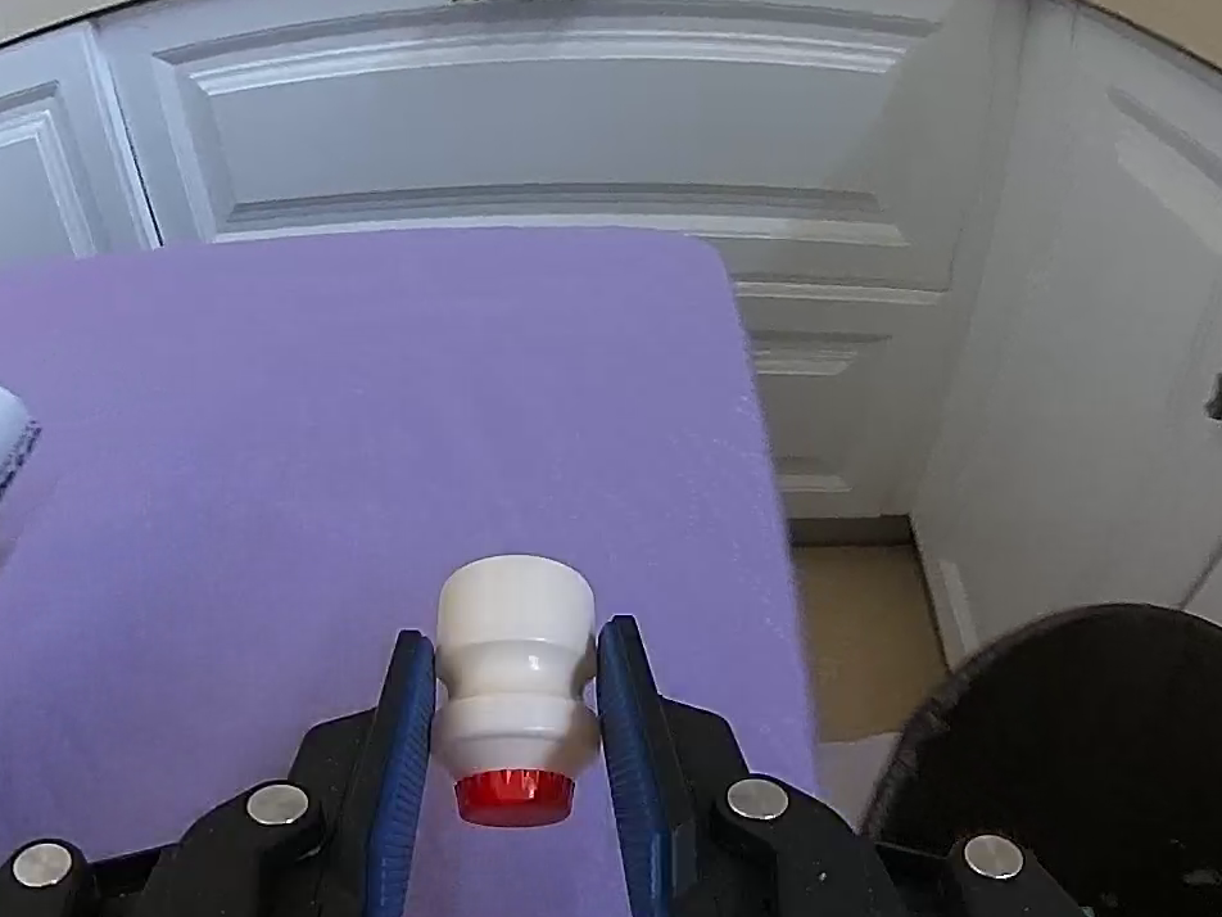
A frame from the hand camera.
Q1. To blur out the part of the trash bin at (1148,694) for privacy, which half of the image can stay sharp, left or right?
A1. left

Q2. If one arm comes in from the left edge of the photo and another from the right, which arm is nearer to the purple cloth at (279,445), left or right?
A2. left

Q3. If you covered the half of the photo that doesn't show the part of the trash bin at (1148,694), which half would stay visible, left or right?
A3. right

